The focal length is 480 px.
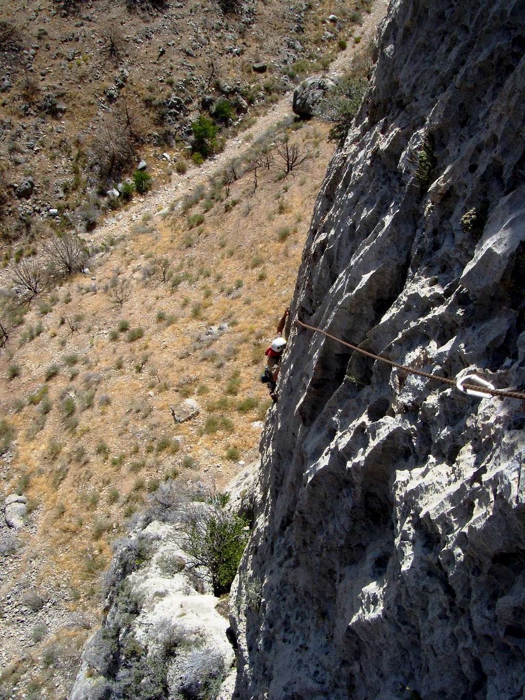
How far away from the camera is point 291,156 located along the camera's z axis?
18.4 metres

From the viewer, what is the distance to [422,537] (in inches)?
107

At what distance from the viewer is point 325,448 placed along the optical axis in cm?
409

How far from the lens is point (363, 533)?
360cm

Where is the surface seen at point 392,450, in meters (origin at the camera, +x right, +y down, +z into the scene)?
(0.88, 0.68, 3.21)

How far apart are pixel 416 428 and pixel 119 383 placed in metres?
11.3

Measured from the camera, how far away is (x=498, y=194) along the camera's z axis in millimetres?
2945

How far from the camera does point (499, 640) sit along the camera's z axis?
2.22 metres

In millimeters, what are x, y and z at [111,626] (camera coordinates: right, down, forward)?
(-2223, 4076, 7035)

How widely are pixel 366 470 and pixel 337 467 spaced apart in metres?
0.47

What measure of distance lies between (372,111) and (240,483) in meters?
6.45

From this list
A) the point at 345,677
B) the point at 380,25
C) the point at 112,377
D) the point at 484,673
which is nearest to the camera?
the point at 484,673

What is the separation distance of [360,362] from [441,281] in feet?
3.41

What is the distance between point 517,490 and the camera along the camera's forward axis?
6.79 feet

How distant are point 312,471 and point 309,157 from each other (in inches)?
643

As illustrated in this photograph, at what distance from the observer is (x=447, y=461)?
8.83 ft

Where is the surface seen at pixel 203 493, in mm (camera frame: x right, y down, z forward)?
(-1127, 2755, 9172)

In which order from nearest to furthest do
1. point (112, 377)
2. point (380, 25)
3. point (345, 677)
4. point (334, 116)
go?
point (345, 677), point (380, 25), point (112, 377), point (334, 116)

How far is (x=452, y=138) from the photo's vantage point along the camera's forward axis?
345 cm

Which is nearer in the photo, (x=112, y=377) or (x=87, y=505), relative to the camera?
(x=87, y=505)

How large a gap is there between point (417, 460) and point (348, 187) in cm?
298

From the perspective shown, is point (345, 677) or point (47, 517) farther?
point (47, 517)

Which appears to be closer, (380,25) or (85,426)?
(380,25)
